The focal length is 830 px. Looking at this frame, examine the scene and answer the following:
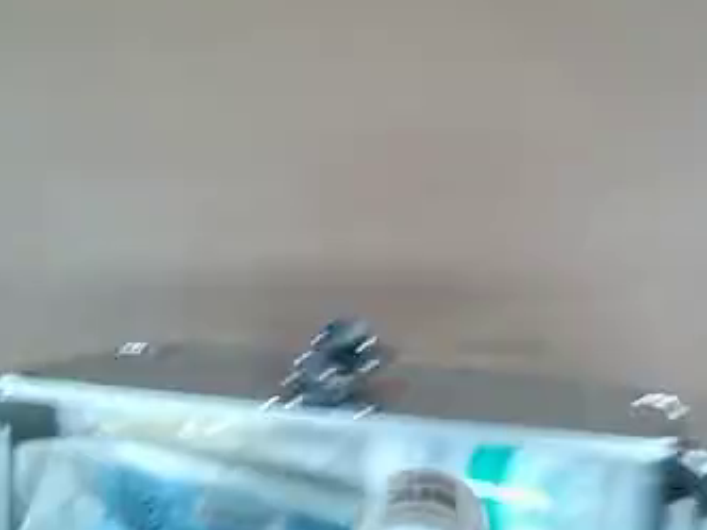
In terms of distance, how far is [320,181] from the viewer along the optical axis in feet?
1.237

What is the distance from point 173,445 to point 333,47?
185mm

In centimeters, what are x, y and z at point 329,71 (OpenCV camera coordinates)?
(-1.0, -8.5, 37.6)

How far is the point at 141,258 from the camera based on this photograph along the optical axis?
1.309ft

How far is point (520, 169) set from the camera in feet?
1.162

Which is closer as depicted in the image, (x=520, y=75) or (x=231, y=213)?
(x=520, y=75)

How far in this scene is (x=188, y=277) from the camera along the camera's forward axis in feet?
1.290

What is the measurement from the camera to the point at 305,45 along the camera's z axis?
37.9 cm

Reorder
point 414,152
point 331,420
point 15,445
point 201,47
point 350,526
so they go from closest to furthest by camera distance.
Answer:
point 331,420
point 350,526
point 15,445
point 414,152
point 201,47

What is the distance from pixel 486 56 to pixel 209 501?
0.214 meters

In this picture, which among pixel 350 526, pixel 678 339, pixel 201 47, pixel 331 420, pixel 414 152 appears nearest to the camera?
pixel 331 420

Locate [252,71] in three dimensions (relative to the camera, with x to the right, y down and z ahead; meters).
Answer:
(-0.044, -0.086, 0.385)

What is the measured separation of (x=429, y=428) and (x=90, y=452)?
0.133 m

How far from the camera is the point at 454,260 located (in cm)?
36.1

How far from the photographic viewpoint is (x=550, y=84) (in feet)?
1.153

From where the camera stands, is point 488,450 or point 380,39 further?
point 380,39

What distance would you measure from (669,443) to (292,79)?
23.3cm

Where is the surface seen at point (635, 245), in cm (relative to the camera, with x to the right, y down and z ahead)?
(12.0, -0.8, 34.1)

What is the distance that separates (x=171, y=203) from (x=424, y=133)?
121 mm

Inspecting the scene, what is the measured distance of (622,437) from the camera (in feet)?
0.775

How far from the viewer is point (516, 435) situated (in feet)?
0.795

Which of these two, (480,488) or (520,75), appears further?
(520,75)

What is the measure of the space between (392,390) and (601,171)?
13.4cm
